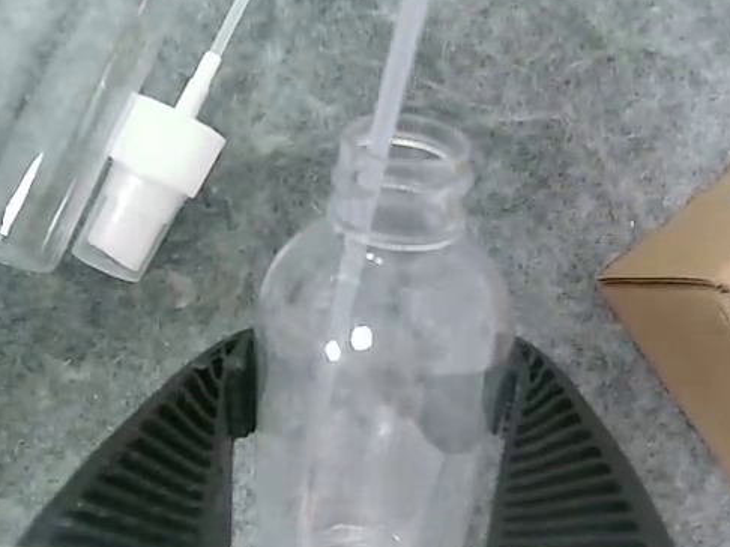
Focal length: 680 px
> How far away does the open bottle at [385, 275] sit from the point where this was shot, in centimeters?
About 11.7 cm from the camera.
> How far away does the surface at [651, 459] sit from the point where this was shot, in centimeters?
About 19.5 cm from the camera.
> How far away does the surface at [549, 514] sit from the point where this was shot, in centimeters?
About 8.9 cm from the camera.
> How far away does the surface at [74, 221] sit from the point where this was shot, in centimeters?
About 15.5 cm from the camera.
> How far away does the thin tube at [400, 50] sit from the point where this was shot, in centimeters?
About 18.2 cm from the camera.
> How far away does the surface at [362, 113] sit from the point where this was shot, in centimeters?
About 18.0 cm from the camera.
